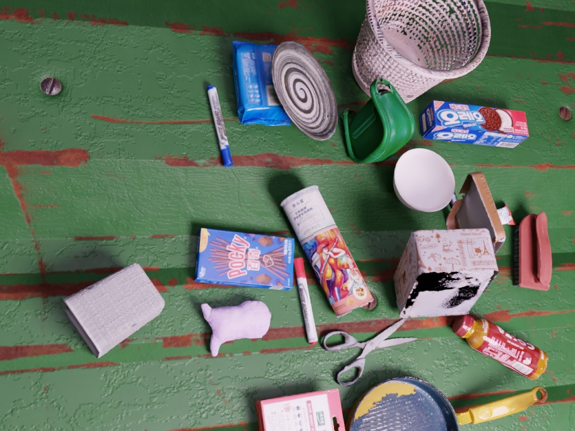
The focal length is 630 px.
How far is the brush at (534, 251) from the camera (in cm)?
118.4
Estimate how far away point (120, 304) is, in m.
0.871
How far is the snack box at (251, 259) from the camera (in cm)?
102.5
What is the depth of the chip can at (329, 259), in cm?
105.0
